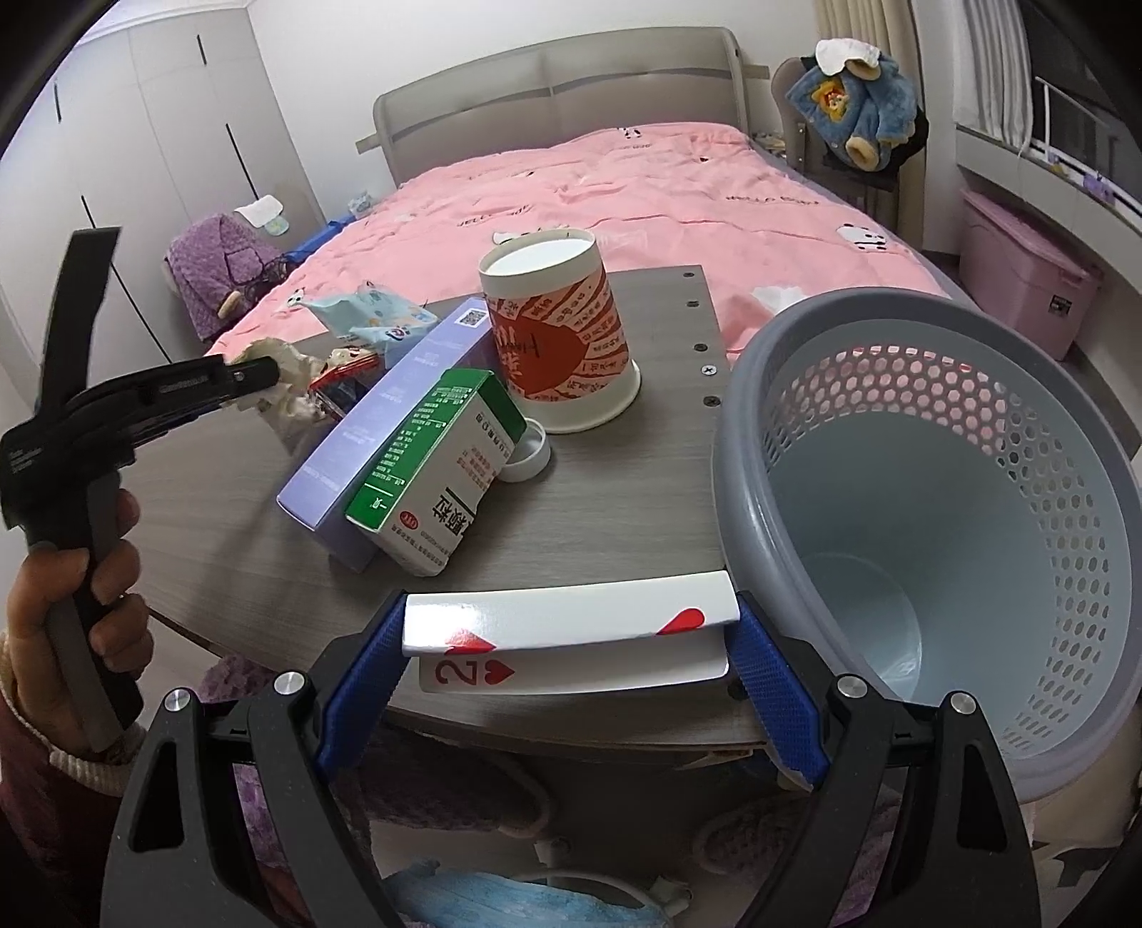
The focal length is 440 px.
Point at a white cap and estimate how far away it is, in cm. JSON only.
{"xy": [529, 457], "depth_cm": 18.9}
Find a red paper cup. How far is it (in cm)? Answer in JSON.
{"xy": [564, 336], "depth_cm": 17.5}
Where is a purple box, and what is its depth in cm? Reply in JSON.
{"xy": [400, 400], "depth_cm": 18.0}
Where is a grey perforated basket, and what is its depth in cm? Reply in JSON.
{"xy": [928, 322], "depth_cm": 18.7}
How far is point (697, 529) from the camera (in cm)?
16.2
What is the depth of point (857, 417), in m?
0.248
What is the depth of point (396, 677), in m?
0.094
